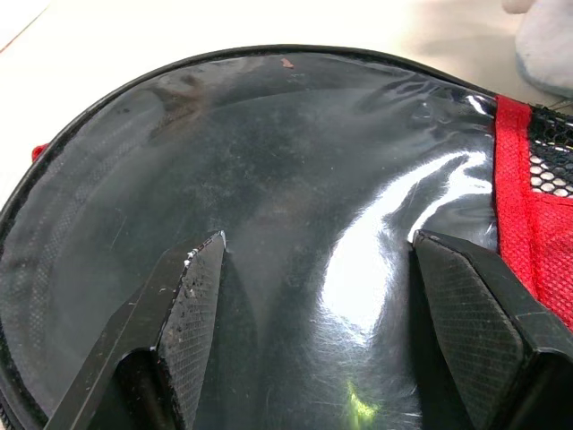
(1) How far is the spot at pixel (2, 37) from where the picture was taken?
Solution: about 6.7 inches
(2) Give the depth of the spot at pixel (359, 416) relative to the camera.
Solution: about 3.2 inches
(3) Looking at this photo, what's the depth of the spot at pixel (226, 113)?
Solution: about 5.2 inches
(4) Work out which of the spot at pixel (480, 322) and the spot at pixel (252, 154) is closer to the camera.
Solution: the spot at pixel (480, 322)
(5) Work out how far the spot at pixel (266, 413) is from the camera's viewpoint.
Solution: about 3.3 inches
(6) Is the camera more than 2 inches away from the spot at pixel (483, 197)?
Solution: yes
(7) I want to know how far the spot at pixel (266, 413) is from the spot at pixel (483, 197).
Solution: about 3.5 inches
